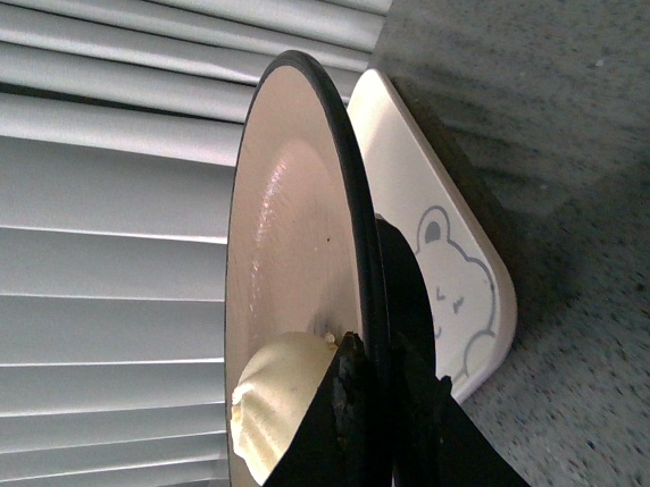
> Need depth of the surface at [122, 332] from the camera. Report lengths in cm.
roughly 64.6 centimeters
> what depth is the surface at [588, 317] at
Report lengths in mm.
roughly 166 millimeters
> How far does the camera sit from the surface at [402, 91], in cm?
roughly 33.0 centimeters
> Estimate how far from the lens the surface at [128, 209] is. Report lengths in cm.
roughly 47.0 centimeters
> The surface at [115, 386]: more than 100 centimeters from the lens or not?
no
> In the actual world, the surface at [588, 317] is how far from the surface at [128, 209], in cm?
roughly 43.3 centimeters
